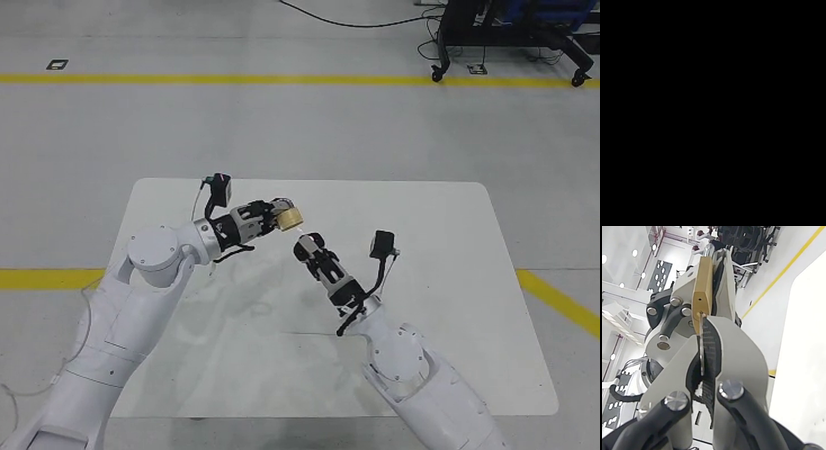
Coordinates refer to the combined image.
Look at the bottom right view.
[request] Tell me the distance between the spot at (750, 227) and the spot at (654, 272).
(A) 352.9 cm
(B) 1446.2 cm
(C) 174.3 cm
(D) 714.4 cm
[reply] A
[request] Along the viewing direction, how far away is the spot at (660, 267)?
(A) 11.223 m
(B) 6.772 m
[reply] B
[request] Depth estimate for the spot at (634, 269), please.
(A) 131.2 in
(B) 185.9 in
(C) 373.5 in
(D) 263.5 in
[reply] D
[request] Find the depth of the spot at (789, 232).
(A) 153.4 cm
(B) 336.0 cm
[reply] B
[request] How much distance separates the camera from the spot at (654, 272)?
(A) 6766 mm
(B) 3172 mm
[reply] A
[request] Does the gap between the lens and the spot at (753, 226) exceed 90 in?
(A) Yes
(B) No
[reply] A
